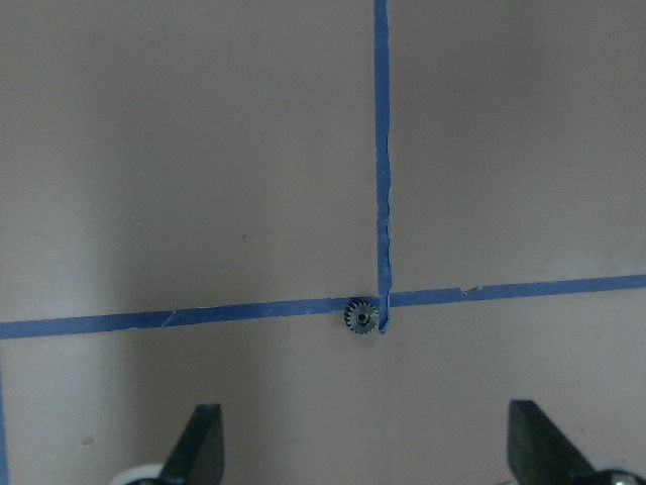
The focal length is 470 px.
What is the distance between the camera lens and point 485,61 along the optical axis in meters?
0.33

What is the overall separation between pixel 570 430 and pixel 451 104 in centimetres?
28.5

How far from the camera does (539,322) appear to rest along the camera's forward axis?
0.37m

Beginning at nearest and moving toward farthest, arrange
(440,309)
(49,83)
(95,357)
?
(49,83) < (95,357) < (440,309)

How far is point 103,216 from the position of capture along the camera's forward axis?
29.4 cm

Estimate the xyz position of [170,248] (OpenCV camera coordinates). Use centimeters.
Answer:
(-10.4, 0.3, 30.4)

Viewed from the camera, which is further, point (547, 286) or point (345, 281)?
point (547, 286)

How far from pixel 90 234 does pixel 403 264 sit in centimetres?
20.7

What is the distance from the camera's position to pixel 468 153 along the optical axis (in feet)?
1.10

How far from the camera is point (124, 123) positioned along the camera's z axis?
28.8 cm

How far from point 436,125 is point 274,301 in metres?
0.17

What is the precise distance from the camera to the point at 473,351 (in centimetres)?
36.1

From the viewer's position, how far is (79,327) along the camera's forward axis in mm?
301

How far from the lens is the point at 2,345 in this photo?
0.29 m

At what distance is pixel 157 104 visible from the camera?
29.0 cm

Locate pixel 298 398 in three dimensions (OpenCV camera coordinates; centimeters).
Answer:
(-2.4, 11.1, 33.8)

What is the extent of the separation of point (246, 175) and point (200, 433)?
0.21m

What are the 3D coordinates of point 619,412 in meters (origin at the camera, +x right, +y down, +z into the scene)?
(0.244, 0.144, 0.399)

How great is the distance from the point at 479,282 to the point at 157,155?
242 millimetres

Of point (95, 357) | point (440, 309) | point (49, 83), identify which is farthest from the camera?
point (440, 309)

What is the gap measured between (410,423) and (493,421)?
0.231 feet

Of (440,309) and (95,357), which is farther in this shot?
(440,309)

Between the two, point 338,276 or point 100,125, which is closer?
point 100,125
